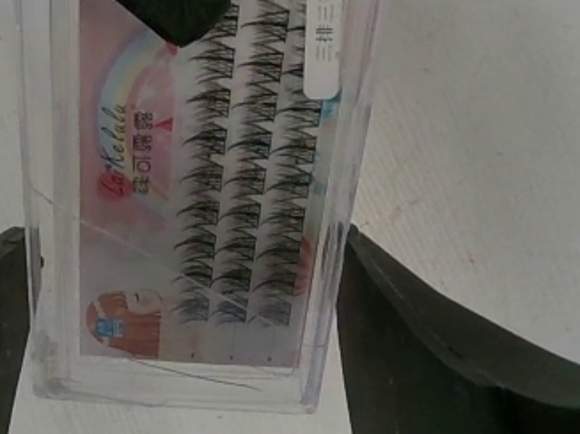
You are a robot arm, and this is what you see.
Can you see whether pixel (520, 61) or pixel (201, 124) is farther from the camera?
Pixel (520, 61).
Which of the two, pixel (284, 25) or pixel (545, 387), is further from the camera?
Pixel (284, 25).
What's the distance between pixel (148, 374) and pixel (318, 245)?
Around 0.046 metres.
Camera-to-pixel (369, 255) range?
Around 0.130 metres.
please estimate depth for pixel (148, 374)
Around 0.148 metres.
